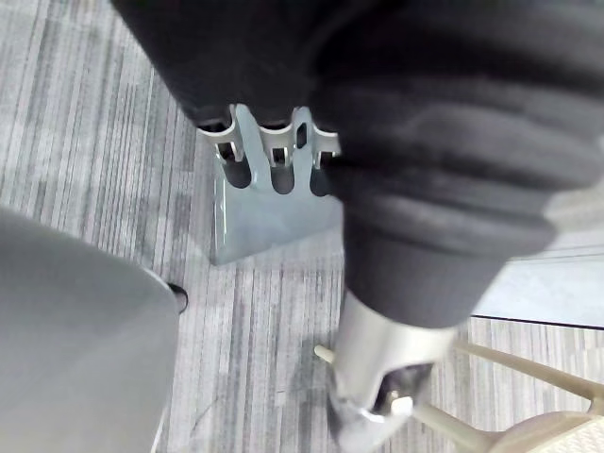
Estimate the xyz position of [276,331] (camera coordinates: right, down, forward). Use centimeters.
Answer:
(-7.3, 21.6, 64.3)

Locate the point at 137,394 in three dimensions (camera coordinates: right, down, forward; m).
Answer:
(-0.093, 0.086, 0.154)

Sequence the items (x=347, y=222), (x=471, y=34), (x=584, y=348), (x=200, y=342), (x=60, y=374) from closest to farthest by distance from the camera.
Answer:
(x=471, y=34)
(x=347, y=222)
(x=60, y=374)
(x=200, y=342)
(x=584, y=348)

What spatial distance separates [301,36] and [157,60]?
3.9 cm

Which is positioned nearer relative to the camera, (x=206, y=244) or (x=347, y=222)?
(x=347, y=222)

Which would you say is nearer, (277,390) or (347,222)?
(347,222)

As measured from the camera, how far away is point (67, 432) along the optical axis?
108mm

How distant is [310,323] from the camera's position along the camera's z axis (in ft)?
2.228

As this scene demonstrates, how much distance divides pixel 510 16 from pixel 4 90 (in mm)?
746

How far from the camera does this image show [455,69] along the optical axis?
0.142ft

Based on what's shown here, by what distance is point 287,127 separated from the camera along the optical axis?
108 millimetres

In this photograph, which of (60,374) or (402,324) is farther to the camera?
(60,374)

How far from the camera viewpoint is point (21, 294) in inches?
4.14

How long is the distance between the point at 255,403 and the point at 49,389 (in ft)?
1.926

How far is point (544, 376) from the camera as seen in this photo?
48.7cm

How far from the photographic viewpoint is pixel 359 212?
0.209 feet

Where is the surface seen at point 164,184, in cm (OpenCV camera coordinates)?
(-29.1, -10.3, 57.5)

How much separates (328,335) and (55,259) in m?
0.661

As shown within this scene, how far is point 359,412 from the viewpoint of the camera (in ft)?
0.295

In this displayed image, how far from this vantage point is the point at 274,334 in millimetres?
640

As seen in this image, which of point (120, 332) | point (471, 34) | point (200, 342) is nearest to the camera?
point (471, 34)

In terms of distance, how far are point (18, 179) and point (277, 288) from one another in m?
0.504

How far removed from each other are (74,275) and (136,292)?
0.276ft
